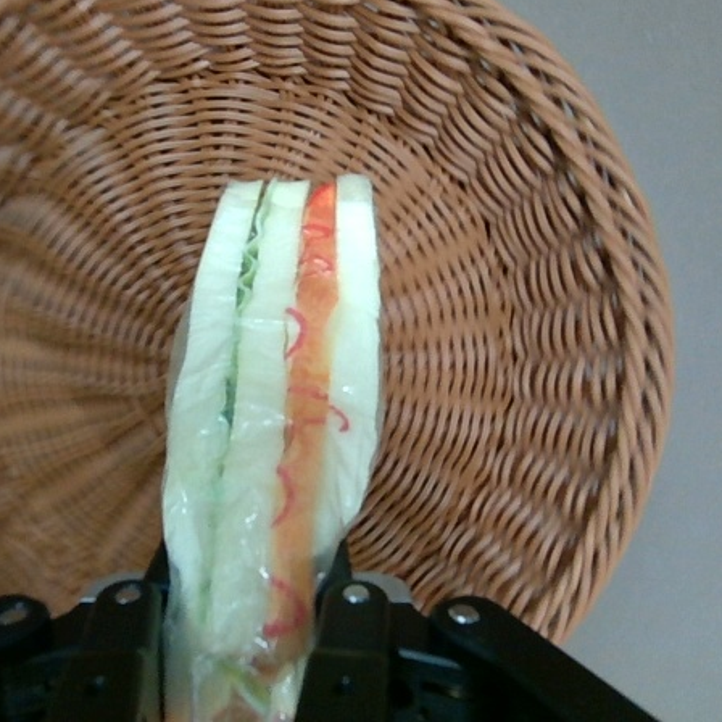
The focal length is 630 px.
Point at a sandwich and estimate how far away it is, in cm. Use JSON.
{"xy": [273, 447], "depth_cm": 13.8}
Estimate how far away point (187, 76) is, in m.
0.233
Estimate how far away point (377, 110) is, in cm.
22.9
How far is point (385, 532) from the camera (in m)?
0.251
